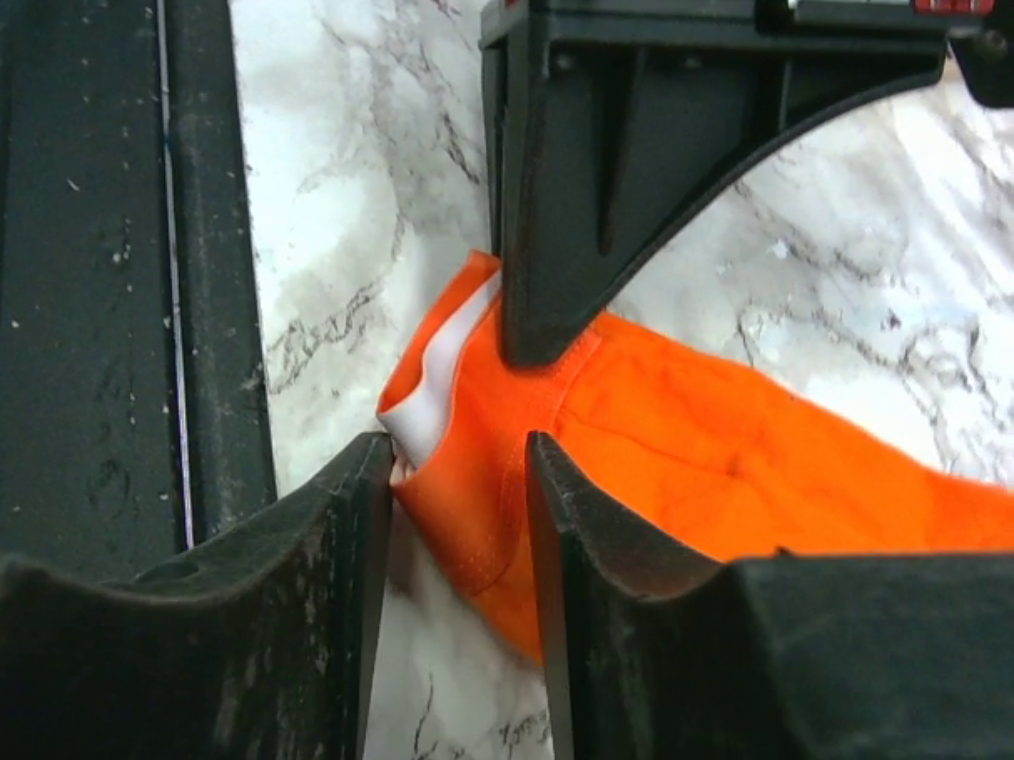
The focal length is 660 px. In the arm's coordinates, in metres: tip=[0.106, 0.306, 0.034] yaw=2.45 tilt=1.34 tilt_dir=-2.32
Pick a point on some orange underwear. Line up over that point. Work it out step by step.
Orange underwear: pixel (700, 443)
Where the gripper would land: (454, 457)
Gap right in the image ~ 0.070 m
Gap up in the image ~ 0.011 m
Image right, in the arm's axes = (cos(yaw), sin(yaw)) = (cos(2.45), sin(2.45)) = (-0.770, 0.638)
Image up, in the arm's axes = (-sin(yaw), cos(yaw)) = (-0.638, -0.770)
Move = gap right * image right + gap up * image up = 0.070 * (-0.770, 0.638) + 0.011 * (-0.638, -0.770) = (-0.061, 0.036) m
New position = tip + move = (0.106, 0.306) + (-0.061, 0.036) = (0.045, 0.342) m
Length of the move = sqrt((-0.061)**2 + 0.036**2) = 0.071 m
Already lined up (within 0.02 m)? 0.071 >= 0.02, so no
